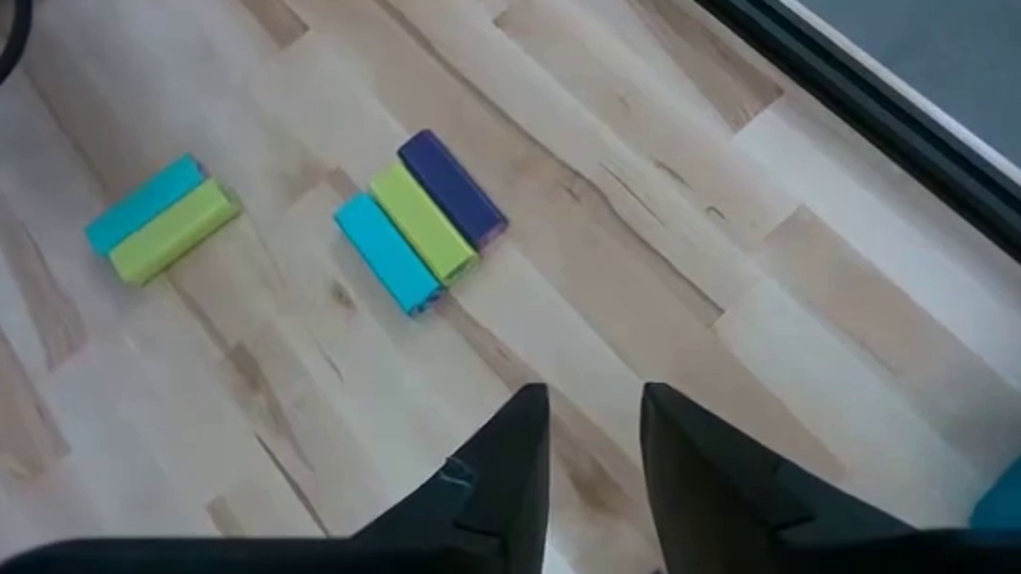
Q1. If a caption for this image read 'the purple block at pixel x=465, y=203 is on the left, the yellow-green block at pixel x=205, y=210 is on the right', would the caption contain an error?
a) no
b) yes
A1. b)

Q2. A box must be placed so both the yellow-green block at pixel x=205, y=210 and the purple block at pixel x=465, y=203 are to its right in the image. Which one should it sit just beside, the purple block at pixel x=465, y=203 or the yellow-green block at pixel x=205, y=210?
a) the yellow-green block
b) the purple block
A2. a)

